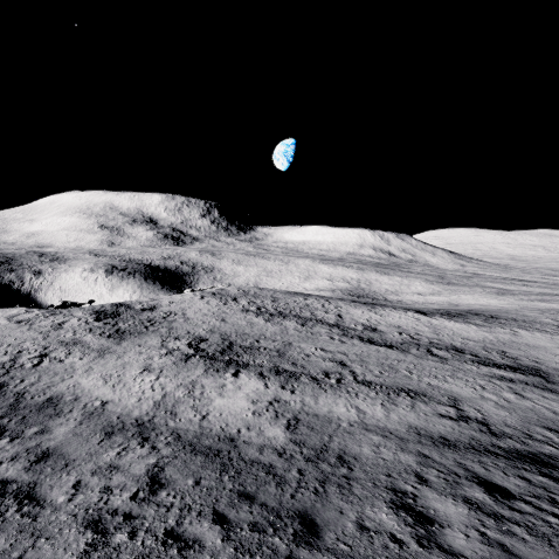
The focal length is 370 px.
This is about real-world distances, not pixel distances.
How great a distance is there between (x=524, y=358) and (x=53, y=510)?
107 feet

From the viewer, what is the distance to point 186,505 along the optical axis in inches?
343

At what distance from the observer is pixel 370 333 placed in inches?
1403

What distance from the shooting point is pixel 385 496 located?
32.0 feet

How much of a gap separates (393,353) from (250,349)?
10.7m

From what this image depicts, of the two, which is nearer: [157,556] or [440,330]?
[157,556]

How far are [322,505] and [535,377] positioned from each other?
864 inches

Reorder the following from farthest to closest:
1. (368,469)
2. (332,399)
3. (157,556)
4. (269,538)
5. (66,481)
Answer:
(332,399) → (368,469) → (66,481) → (269,538) → (157,556)

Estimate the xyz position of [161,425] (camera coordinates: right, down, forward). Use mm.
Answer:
(-4551, 5668, 14471)

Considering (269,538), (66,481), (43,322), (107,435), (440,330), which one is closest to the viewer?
(269,538)

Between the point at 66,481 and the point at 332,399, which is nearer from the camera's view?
the point at 66,481

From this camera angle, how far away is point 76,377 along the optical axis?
19.1 meters

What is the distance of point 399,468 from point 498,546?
382 cm

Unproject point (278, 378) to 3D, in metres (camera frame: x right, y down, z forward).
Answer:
(-0.05, 5.48, 20.62)

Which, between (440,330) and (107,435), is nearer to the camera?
(107,435)

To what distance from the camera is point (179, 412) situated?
617 inches

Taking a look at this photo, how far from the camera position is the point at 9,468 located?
10.4 m

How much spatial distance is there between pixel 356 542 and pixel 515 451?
871 cm

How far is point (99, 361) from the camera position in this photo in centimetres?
2196

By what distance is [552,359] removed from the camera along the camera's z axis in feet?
99.4

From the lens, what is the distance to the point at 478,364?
27135mm

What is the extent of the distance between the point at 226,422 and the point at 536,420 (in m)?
13.4

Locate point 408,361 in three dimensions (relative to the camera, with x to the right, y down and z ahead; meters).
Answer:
(8.92, 5.79, 26.15)
